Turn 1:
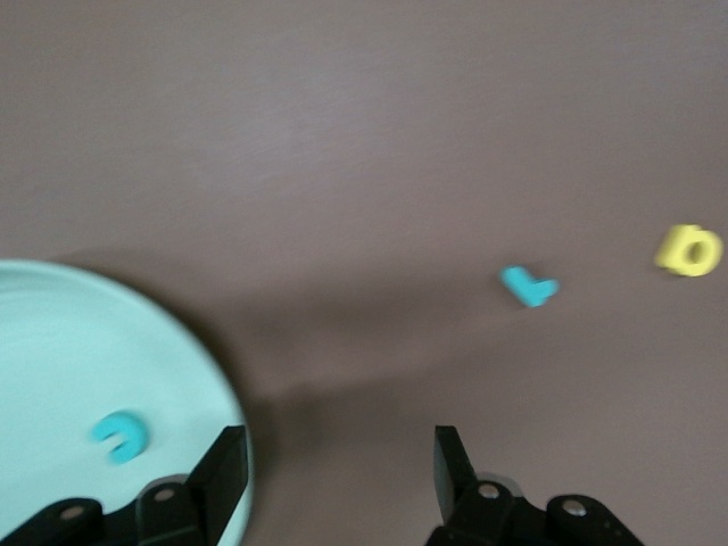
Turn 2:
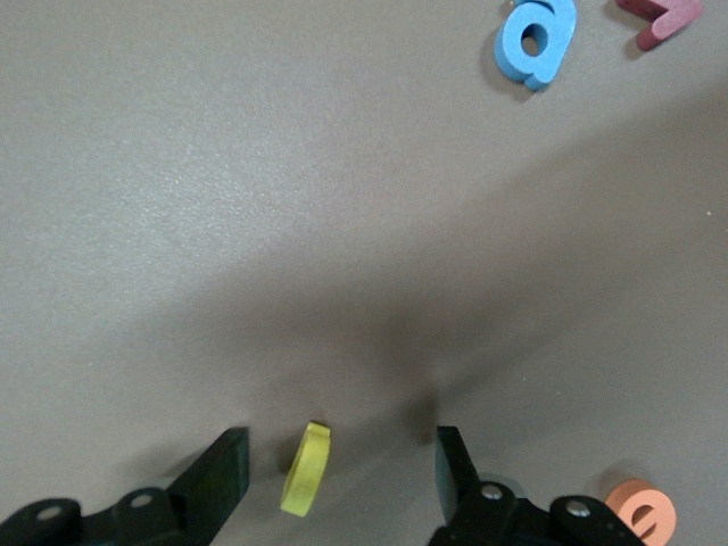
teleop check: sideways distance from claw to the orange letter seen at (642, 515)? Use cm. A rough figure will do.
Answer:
right by 12
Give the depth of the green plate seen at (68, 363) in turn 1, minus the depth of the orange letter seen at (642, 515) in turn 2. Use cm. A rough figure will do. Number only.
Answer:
4
